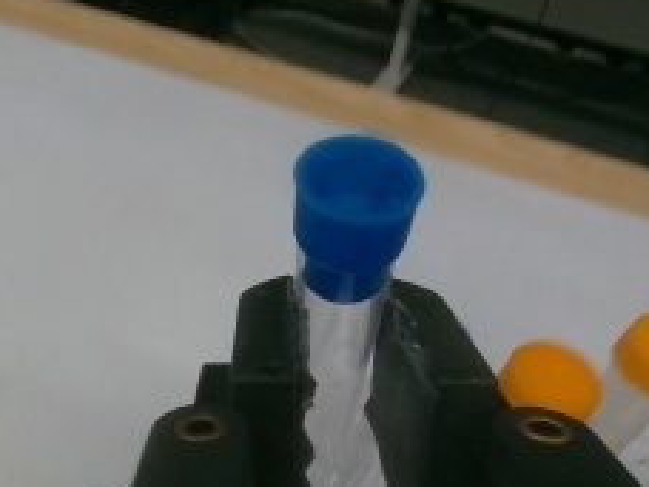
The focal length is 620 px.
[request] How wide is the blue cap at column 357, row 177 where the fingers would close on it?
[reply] 1.3 cm
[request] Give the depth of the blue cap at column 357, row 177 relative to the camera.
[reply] 7.4 cm
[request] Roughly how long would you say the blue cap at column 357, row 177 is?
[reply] 2.1 cm
